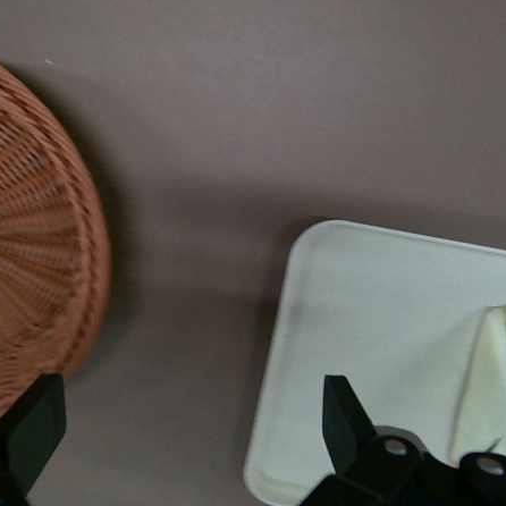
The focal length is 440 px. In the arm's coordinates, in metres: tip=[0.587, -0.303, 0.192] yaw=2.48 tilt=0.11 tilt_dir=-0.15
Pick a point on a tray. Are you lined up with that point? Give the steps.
Tray: at (381, 306)
Spot straight below the gripper: (237, 253)
Offset right in the image ≈ 0.114 m
Offset up in the image ≈ -0.042 m
Image right, in the arm's axes = (cos(yaw), sin(yaw)) = (cos(2.48), sin(2.48)) = (-0.789, 0.614)
Image up, in the arm's axes = (-sin(yaw), cos(yaw)) = (-0.614, -0.789)
Move = offset right × image right + offset up × image up = 0.114 × (-0.789, 0.614) + (-0.042) × (-0.614, -0.789) = (-0.064, 0.103) m
New position = tip + move = (0.587, -0.303) + (-0.064, 0.103) = (0.523, -0.200) m
Distance to move = √((-0.064)² + 0.103²) = 0.121 m
Lined up (within 0.02 m)? 0.121 ≥ 0.02, so no
